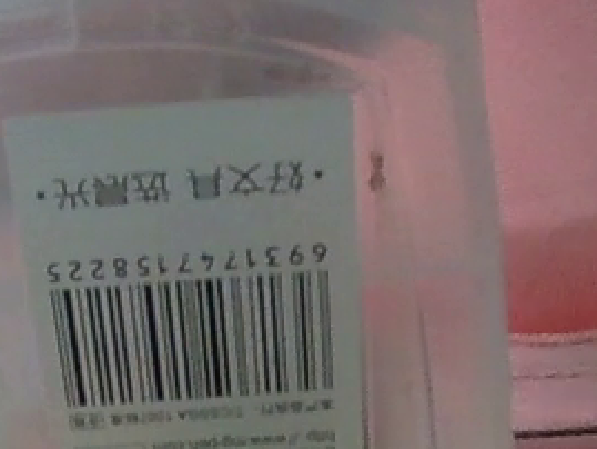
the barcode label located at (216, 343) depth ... 0.072 meters
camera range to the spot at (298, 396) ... 0.074 meters
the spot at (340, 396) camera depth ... 0.075 meters
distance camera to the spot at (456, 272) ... 0.076 meters
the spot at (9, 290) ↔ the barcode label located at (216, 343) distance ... 0.017 meters
